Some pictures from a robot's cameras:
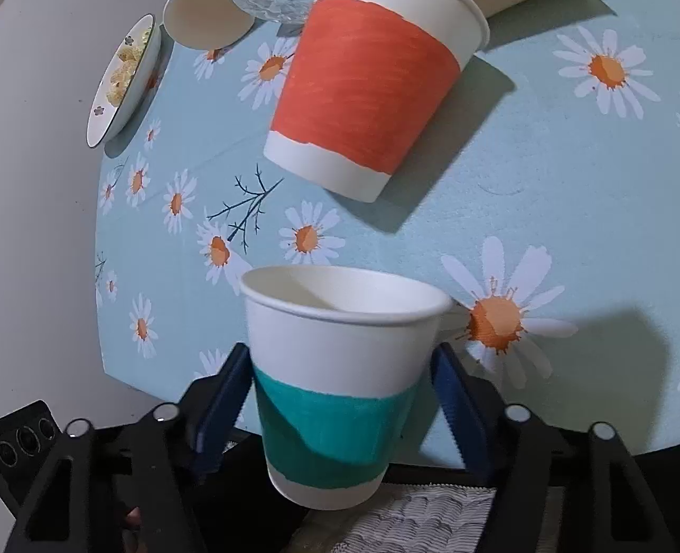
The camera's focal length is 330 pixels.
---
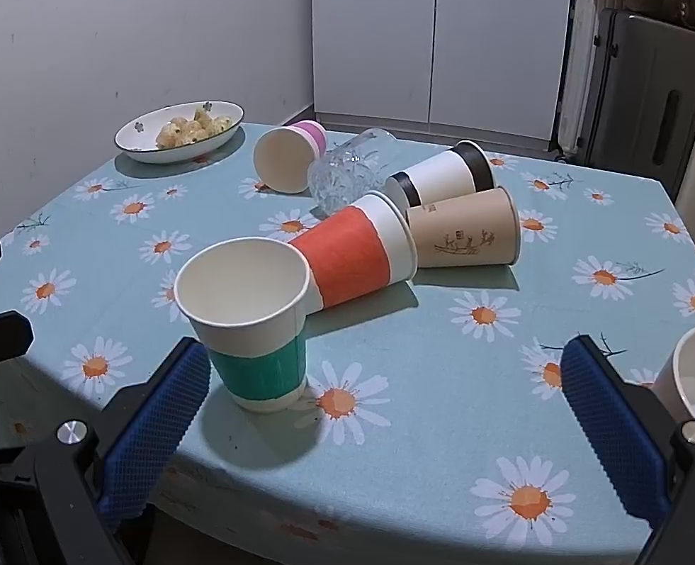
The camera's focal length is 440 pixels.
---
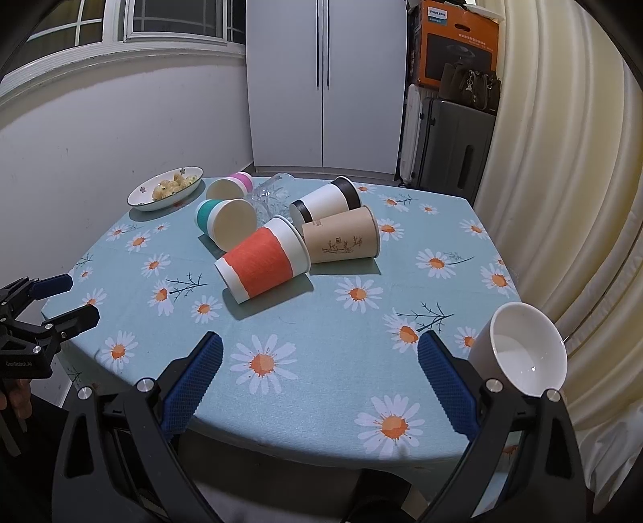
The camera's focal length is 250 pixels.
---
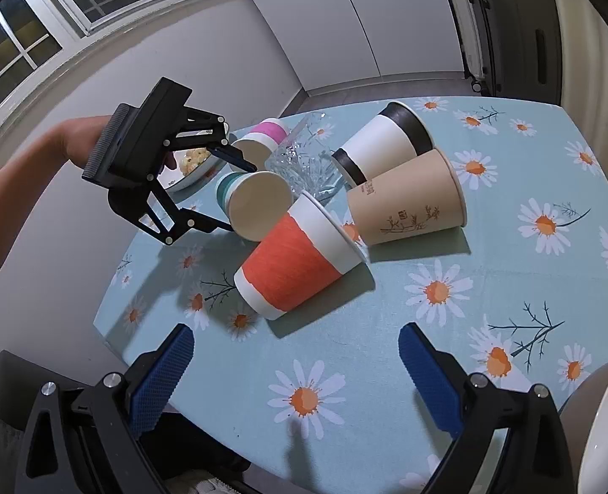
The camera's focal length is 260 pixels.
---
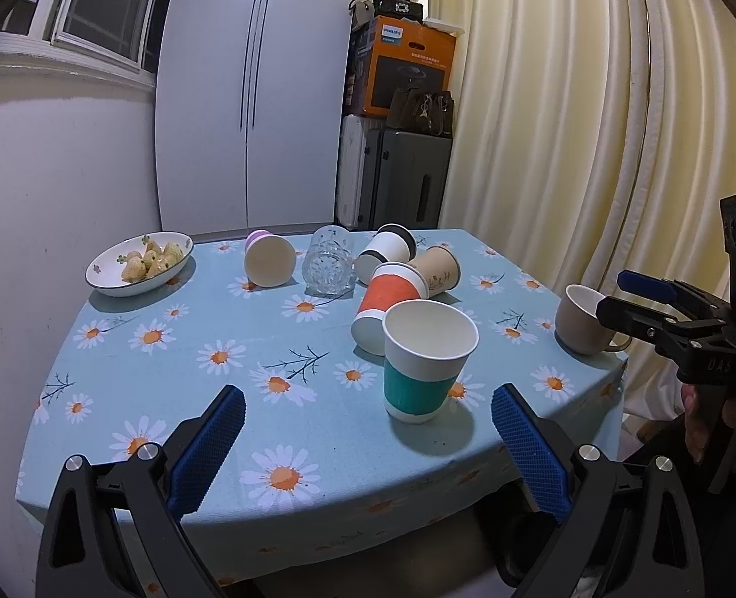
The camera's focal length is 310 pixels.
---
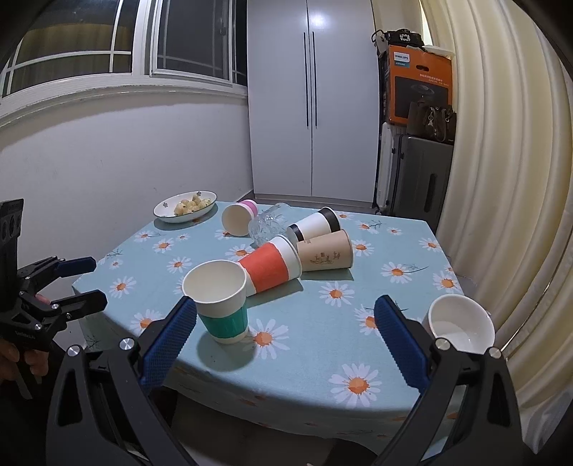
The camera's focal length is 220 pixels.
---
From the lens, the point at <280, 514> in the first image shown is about 325 mm away.
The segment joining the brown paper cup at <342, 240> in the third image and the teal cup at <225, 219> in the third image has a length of 156 mm.
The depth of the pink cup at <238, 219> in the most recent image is 483 mm.
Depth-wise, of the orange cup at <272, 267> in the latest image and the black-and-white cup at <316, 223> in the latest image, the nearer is the orange cup.
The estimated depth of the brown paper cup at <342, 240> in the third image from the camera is 290 mm.
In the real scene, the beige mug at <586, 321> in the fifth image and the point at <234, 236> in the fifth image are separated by 1693 mm, point to point.
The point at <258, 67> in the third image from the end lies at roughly 1133 mm from the camera.
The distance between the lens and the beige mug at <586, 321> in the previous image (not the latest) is 322 mm.
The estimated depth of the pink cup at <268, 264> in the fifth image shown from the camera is 412 mm.
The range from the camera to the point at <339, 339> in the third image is 241 mm.
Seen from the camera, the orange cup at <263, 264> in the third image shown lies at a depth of 252 mm.
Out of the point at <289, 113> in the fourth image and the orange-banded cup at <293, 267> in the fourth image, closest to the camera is the orange-banded cup at <293, 267> in the fourth image.
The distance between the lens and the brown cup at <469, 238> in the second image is 336 mm.
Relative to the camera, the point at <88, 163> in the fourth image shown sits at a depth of 167 mm.
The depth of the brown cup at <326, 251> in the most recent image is 351 mm.
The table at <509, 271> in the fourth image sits 161 mm from the camera.
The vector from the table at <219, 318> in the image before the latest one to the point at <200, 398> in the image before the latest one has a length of 128 mm.
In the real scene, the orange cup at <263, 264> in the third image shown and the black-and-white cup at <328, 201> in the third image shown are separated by 145 mm, point to point.
